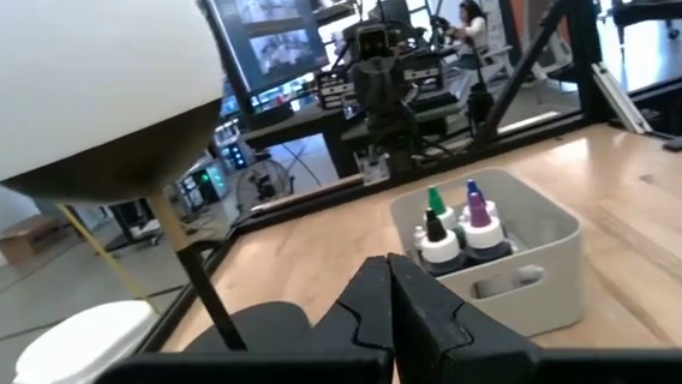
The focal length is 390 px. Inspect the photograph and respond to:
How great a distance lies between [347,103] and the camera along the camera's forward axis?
58.6 centimetres

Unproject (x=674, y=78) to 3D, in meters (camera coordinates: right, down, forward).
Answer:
(0.628, -0.214, 0.720)

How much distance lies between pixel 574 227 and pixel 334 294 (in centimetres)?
27.5

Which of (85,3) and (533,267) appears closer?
(85,3)

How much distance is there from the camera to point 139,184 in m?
0.29

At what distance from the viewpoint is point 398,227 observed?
0.44m

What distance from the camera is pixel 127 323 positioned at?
3.764 ft

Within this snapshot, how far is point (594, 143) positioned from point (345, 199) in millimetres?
440

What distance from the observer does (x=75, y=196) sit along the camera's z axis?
0.27m

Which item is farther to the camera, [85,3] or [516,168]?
[516,168]

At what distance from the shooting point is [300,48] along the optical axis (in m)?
1.54

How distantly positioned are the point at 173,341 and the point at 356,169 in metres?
0.78

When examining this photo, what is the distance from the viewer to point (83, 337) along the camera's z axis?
1.16m

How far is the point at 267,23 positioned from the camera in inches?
54.22

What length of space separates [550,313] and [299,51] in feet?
4.70

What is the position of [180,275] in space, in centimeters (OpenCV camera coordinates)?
(-125.4, 65.5, 304.8)

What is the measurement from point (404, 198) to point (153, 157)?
27.4cm

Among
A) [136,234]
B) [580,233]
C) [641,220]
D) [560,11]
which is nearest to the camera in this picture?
[580,233]

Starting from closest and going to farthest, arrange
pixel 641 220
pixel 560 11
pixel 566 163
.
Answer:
pixel 641 220 < pixel 566 163 < pixel 560 11

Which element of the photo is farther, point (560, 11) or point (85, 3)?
point (560, 11)

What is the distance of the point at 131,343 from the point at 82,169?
1.06 meters

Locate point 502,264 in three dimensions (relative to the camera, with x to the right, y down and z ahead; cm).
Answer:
(11.7, 5.3, 27.8)

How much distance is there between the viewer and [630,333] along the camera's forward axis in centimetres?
27.9
